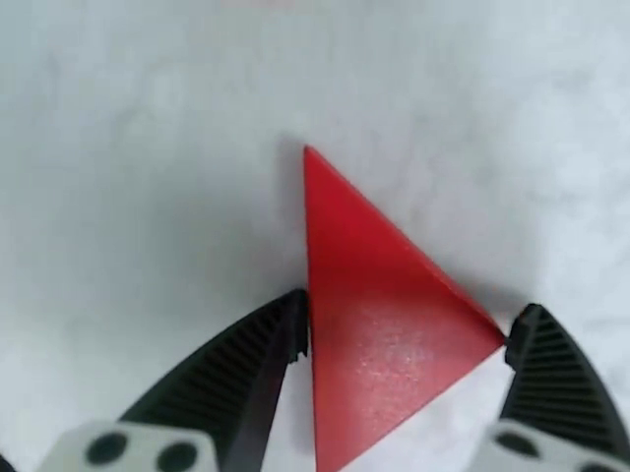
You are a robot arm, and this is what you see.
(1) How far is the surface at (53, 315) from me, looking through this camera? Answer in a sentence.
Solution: Looking through the camera, the surface at (53, 315) is about 124 mm away.
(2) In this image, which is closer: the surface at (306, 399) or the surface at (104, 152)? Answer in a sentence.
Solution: The surface at (306, 399) and the surface at (104, 152) differ in depth, and the closer of them is the surface at (104, 152).
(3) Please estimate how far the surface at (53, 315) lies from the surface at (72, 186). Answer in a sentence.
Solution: The surface at (53, 315) and the surface at (72, 186) are 39 mm apart.
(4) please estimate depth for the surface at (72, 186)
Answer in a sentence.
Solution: Along the camera's viewing axis, the surface at (72, 186) is 109 mm out.
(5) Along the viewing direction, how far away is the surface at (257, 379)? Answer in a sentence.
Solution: In camera coordinates, the surface at (257, 379) has a depth of 94 mm.
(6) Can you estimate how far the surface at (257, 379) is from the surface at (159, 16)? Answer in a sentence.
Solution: The vector from the surface at (159, 16) to the surface at (257, 379) has a length of 80 mm.
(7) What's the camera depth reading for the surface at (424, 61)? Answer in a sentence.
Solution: From the lens, the surface at (424, 61) is about 99 mm away.
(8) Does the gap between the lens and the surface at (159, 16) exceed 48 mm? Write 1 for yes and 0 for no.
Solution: 1
